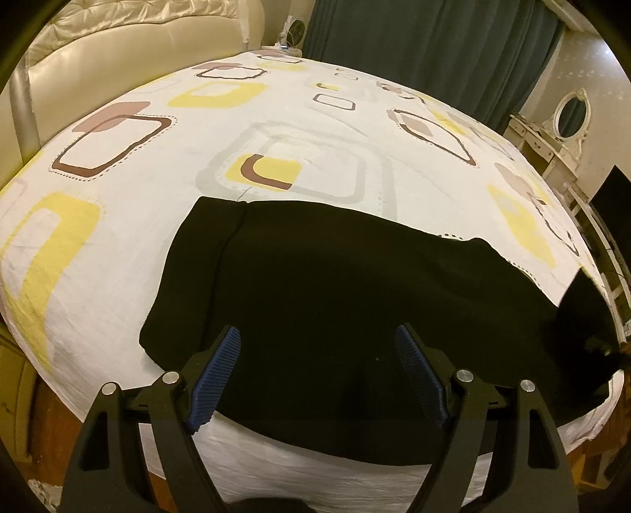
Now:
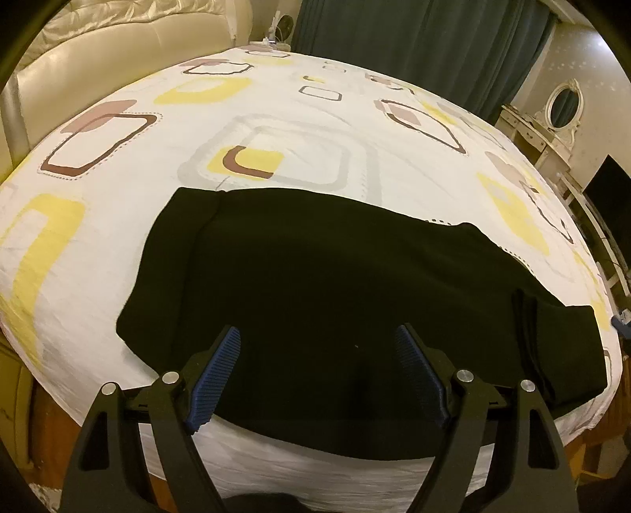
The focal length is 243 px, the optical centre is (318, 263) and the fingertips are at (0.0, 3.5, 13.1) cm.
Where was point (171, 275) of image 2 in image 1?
[197, 285]
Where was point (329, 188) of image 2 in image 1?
[348, 202]
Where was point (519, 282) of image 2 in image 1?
[526, 295]
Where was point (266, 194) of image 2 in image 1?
[288, 207]
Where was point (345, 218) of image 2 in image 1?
[365, 233]
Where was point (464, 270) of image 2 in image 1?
[474, 284]
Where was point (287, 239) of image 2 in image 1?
[312, 254]
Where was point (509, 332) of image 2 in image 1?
[514, 344]
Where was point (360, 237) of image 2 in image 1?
[380, 252]
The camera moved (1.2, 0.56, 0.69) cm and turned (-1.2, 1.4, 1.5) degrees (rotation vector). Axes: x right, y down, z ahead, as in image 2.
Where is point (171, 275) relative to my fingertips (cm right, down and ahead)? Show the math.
In image 1: (197, 285)
Lens distortion: too large to triangulate
Estimated depth ~ 13.8 cm
Right of the camera ~ -9.6 cm
Down from the camera ~ 0.8 cm
Offset = (right, down, depth) - fingertips = (-9.6, 0.8, 13.8) - (0.0, 3.5, 13.1) = (-9.6, -2.7, 0.7) cm
Between the fingers? no
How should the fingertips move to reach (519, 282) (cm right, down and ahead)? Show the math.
In image 1: (526, 295)
Lens distortion: too large to triangulate
Estimated depth ~ 22.2 cm
Right of the camera ~ 24.9 cm
Down from the camera ~ 2.3 cm
Offset = (right, down, depth) - fingertips = (24.9, 2.3, 22.2) - (0.0, 3.5, 13.1) = (24.9, -1.2, 9.1) cm
Between the fingers? no
